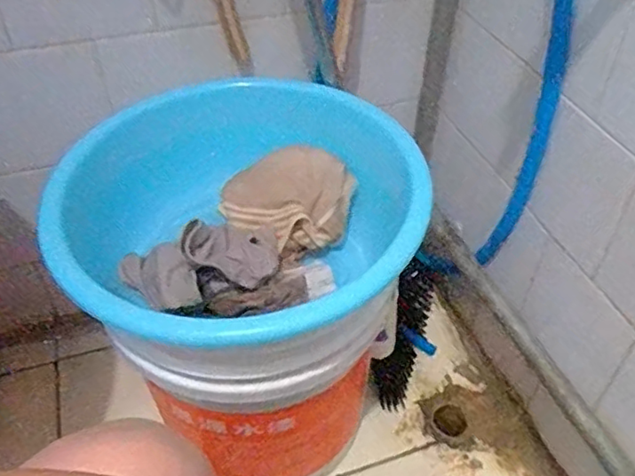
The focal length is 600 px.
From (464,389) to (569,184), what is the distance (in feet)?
1.244

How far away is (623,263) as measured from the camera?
579mm

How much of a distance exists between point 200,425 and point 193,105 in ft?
1.078

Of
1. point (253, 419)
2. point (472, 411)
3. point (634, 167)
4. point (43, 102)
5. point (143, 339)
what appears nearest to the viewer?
point (143, 339)

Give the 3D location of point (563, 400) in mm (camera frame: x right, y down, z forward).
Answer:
(265, 175, 641)

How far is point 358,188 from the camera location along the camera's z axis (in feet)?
2.077

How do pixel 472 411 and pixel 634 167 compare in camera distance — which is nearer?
pixel 634 167

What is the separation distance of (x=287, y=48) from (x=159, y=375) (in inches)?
17.07

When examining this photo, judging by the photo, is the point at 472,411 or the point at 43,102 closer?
the point at 43,102

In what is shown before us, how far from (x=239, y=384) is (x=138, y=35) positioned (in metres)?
0.455

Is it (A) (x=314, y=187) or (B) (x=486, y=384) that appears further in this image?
(B) (x=486, y=384)

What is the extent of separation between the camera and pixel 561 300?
680 millimetres

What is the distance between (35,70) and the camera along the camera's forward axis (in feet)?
2.265

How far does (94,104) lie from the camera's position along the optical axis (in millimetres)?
797

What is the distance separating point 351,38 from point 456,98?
0.516ft

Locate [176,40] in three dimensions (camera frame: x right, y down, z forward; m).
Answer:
(-0.177, -0.248, 0.764)

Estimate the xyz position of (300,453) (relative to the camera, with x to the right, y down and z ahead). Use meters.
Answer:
(-0.019, 0.244, 0.684)

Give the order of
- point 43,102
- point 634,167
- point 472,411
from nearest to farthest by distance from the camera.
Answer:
point 634,167
point 43,102
point 472,411

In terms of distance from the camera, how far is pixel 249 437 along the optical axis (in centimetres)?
62.4

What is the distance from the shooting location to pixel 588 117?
566mm

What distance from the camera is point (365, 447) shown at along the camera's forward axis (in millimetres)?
816

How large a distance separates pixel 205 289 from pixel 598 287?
0.399 m

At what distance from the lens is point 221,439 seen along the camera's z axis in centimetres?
62.3
